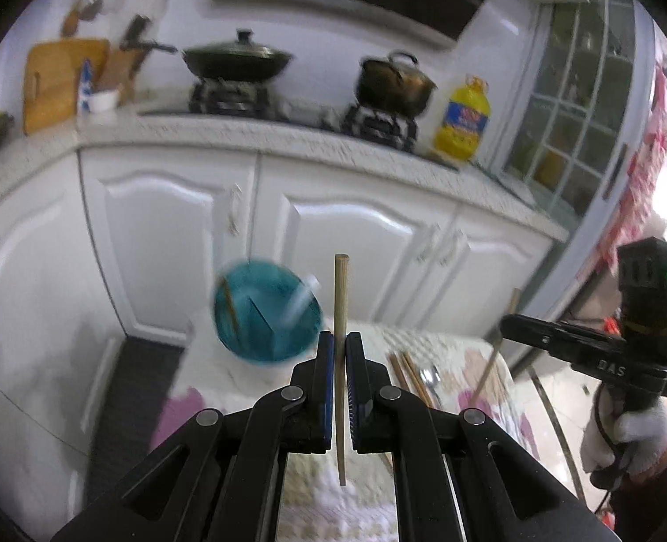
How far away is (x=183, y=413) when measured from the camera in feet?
0.871

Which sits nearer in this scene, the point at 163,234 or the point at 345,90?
the point at 163,234

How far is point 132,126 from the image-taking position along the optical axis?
0.352m

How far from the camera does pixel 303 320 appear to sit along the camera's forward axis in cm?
31.0

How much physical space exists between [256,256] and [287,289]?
0.305 meters

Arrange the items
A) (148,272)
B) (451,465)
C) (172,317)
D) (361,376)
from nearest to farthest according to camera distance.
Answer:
(451,465) → (361,376) → (148,272) → (172,317)

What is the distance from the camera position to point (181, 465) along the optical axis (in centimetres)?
5.0

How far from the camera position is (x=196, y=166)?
451 mm

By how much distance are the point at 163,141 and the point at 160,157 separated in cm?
4.5

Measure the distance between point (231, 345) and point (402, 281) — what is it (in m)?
0.537

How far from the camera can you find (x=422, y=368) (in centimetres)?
41.9

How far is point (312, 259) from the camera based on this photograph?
62.2 cm

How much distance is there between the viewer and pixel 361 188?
526 millimetres

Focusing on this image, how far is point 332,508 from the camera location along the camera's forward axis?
218 mm

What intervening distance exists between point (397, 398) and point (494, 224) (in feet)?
2.233

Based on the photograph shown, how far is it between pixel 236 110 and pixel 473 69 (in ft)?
3.123

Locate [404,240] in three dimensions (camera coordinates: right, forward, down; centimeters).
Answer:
(16.4, 61.6, -7.1)

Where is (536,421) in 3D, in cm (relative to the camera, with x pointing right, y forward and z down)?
(97.6, 88.1, 72.1)

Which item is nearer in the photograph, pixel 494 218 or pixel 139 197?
pixel 139 197

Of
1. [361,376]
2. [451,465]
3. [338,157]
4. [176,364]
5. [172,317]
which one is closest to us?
[451,465]

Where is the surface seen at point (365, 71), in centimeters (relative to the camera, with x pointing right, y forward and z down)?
(8.3, 57.6, -53.0)

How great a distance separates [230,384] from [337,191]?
0.397 meters
